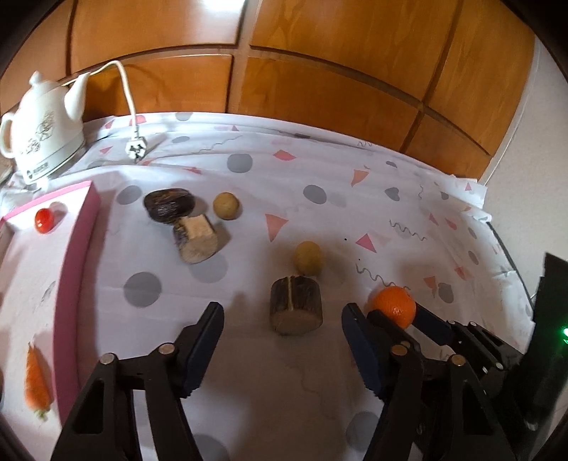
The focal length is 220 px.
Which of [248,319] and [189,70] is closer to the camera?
[248,319]

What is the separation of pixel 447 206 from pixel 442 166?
0.219 m

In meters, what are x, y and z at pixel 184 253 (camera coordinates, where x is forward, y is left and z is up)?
(0.145, 0.069, -0.004)

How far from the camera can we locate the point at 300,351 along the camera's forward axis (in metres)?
0.135

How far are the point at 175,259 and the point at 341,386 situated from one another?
0.155 meters

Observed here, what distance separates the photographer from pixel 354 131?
38.0 centimetres

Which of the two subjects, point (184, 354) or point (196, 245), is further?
point (196, 245)

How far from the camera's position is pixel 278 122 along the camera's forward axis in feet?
1.117

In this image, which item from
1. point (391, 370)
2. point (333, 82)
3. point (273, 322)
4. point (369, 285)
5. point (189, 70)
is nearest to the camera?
point (391, 370)

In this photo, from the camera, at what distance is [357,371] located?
0.131m

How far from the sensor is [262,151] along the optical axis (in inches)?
11.61

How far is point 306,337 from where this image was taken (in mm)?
143

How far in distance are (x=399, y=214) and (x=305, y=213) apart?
15.2 cm

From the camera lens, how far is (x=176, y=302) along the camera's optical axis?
0.445ft

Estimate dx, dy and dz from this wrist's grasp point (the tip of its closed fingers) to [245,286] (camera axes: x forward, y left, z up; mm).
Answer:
(30, 27, 5)

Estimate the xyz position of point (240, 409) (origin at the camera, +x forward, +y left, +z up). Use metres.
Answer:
(0.101, 0.024, -0.096)

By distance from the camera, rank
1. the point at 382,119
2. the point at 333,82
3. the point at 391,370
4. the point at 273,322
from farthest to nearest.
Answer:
the point at 382,119, the point at 333,82, the point at 273,322, the point at 391,370

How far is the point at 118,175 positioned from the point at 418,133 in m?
0.562

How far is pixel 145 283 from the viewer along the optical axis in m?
0.137

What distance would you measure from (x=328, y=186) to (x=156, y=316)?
244 mm

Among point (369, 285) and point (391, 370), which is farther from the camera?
point (369, 285)

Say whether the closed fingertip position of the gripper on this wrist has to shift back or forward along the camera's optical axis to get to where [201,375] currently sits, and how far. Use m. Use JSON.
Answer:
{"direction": "back", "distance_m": 0.055}

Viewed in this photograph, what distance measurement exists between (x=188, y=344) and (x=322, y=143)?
399 millimetres

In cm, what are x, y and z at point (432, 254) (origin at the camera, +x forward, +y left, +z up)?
(24.4, -20.4, -1.0)

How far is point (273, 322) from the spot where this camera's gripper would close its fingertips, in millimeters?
14

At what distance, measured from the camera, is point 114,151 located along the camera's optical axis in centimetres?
24.4

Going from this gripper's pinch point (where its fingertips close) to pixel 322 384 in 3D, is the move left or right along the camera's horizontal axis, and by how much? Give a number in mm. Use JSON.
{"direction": "right", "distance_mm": 27}
